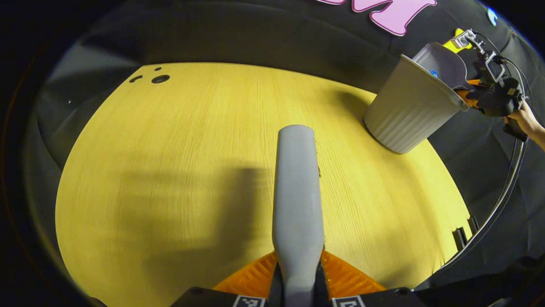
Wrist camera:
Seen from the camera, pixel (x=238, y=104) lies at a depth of 0.388 metres.
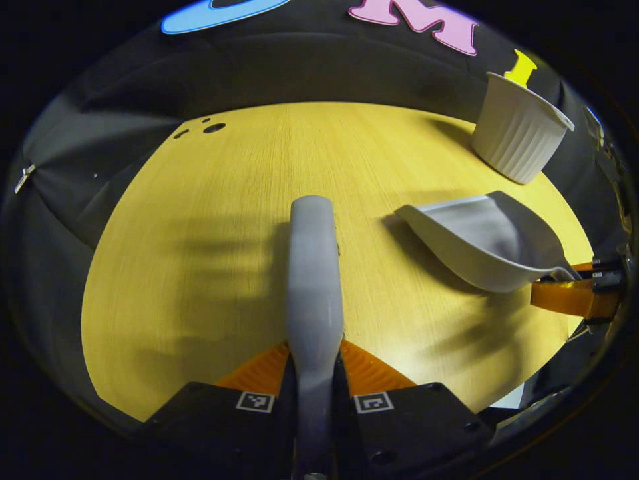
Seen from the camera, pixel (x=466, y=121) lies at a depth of 0.487 metres.
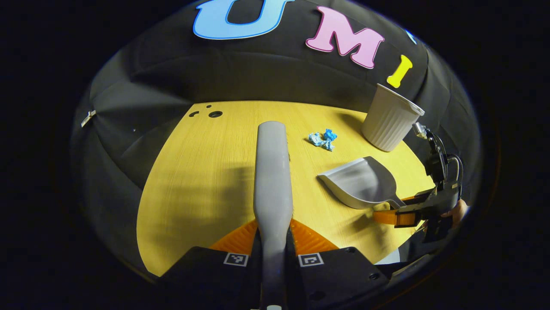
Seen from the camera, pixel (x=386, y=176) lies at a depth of 0.299 metres.
